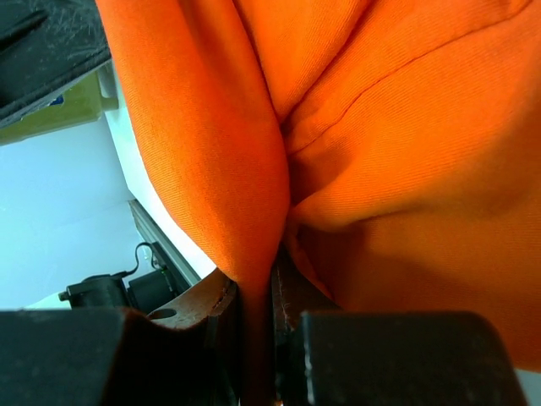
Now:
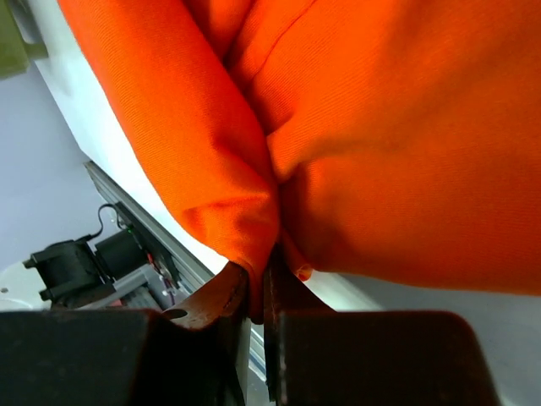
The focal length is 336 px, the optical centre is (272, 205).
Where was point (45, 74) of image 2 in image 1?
[111, 122]
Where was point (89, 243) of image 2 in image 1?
[123, 279]
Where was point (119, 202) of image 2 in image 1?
[156, 242]
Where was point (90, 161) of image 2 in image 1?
[135, 200]
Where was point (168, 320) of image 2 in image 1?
on the gripper
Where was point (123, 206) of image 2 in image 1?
[159, 247]
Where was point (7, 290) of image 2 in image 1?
hidden
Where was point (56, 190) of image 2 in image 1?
[99, 224]
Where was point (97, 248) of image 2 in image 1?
[130, 285]
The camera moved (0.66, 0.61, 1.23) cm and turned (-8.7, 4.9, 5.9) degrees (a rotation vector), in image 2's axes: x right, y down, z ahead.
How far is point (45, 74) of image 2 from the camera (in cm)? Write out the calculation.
Match in image 1: (111, 122)
Lens distortion: small
With the camera's turn undone = (111, 122) rotated by (8.7, -4.9, -5.9) degrees = (54, 80)
Parallax in x = 54 - 45 = 9 px, too small to triangulate
Depth ≈ 52.1 cm
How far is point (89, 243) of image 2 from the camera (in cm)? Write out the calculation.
Match in image 1: (123, 279)
Lens distortion: small
With the camera's turn undone = (123, 279) rotated by (8.7, -4.9, -5.9) degrees = (98, 245)
Parallax in x = 98 - 89 = 9 px, too small to triangulate
Depth ≈ 53.0 cm
